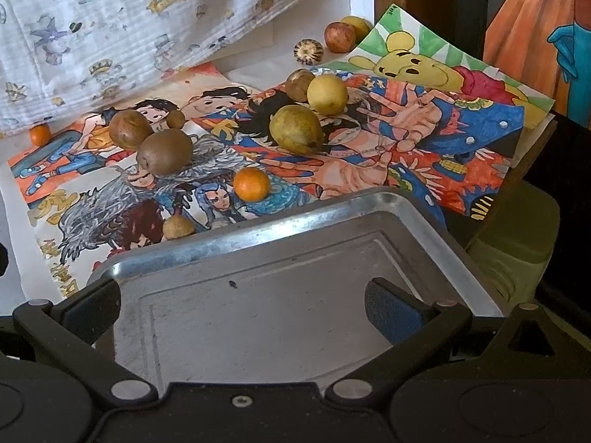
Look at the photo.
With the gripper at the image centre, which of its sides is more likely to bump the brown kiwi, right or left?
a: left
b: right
a
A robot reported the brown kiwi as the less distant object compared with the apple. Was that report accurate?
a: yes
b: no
a
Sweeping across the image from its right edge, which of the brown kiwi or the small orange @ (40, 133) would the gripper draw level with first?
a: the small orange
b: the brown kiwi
b
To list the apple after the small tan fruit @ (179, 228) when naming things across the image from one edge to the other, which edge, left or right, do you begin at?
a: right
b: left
b
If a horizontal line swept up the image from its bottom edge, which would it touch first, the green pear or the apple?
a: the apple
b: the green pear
b
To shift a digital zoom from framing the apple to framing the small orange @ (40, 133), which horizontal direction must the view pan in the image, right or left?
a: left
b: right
a
